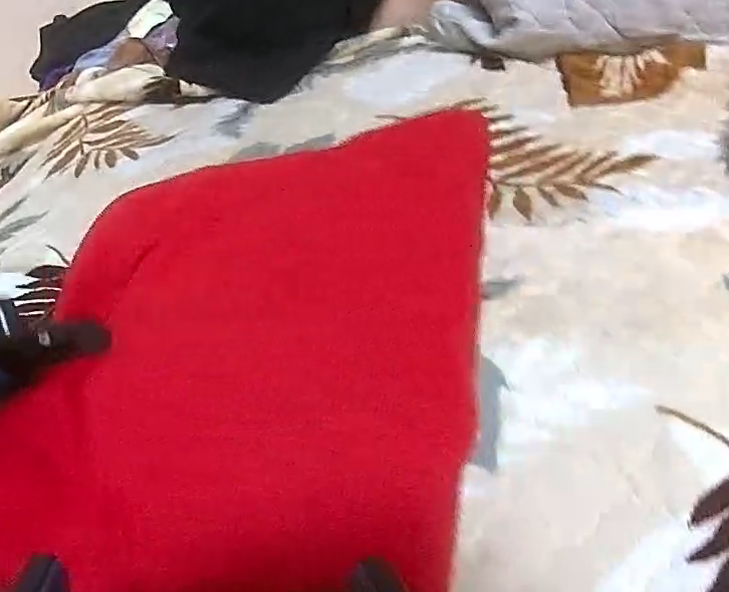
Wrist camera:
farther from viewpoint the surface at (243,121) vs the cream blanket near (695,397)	The surface at (243,121)
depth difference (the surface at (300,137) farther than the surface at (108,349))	22.0 cm
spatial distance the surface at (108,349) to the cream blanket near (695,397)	22.8 cm
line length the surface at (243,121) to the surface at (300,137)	8.0 cm
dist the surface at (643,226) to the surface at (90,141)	49.9 cm
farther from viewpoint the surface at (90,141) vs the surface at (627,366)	The surface at (90,141)
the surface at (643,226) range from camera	28.7 cm
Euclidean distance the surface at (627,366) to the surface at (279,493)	14.3 cm
